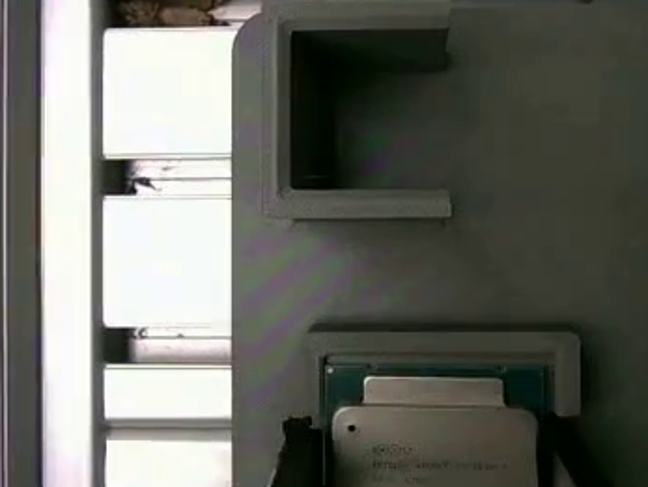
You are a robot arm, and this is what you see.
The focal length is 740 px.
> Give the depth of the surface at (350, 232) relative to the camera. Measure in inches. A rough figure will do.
7 inches
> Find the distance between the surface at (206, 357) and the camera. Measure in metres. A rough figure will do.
0.18 metres
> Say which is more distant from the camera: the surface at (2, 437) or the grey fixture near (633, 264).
the surface at (2, 437)
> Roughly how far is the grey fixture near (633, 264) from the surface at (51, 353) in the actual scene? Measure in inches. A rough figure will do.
5 inches
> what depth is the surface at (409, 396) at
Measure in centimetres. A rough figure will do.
16 centimetres
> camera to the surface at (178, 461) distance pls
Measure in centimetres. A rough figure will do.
18 centimetres
